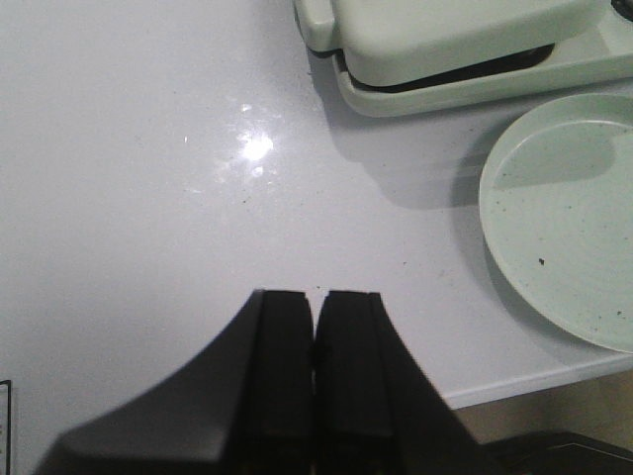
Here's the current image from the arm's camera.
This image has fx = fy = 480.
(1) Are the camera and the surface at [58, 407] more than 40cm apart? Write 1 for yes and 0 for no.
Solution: 0
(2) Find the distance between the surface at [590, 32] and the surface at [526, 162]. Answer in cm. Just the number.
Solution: 9.5
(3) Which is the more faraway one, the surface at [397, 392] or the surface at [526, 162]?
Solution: surface at [526, 162]
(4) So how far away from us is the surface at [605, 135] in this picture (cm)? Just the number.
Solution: 36.2
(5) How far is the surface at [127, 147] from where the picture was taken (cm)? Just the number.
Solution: 39.2
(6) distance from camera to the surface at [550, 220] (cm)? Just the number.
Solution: 34.2
